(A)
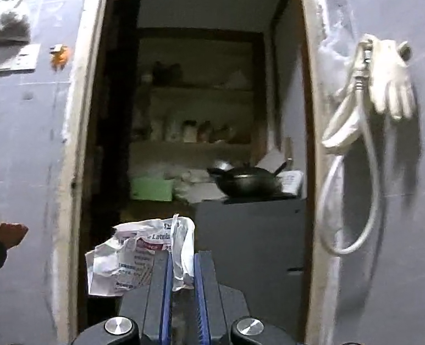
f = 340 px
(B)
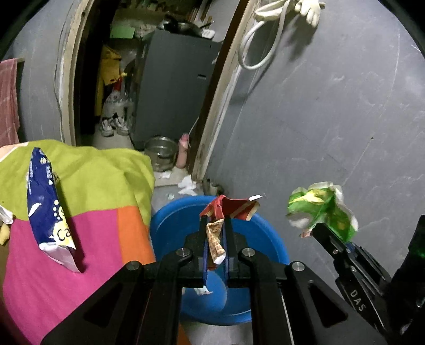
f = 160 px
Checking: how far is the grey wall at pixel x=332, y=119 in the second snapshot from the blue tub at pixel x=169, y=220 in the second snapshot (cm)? 56.5 centimetres
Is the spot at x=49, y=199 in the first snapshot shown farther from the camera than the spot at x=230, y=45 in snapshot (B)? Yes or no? yes
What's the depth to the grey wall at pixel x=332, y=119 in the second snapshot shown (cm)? 40.9 centimetres
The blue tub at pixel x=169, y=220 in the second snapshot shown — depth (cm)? 30.6 centimetres
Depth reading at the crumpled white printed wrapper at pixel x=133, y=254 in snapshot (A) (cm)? 13.3 centimetres
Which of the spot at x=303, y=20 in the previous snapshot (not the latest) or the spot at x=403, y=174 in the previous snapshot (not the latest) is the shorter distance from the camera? the spot at x=403, y=174 in the previous snapshot (not the latest)
